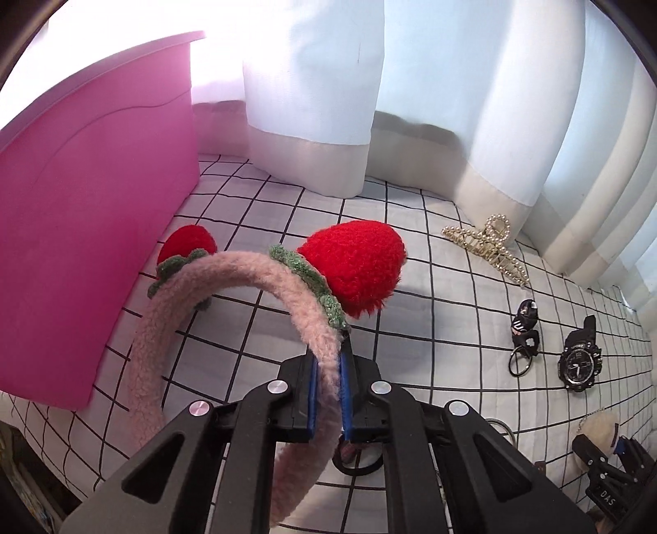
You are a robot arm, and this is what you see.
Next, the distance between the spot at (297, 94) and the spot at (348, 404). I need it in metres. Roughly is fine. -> 0.23 m
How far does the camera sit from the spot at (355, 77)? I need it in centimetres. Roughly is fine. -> 16 cm
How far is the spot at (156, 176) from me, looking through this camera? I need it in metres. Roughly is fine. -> 0.18 m
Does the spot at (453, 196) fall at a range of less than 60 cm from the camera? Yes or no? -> Yes
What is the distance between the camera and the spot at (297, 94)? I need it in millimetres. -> 176 mm
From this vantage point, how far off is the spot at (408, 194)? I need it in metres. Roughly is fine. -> 0.29 m
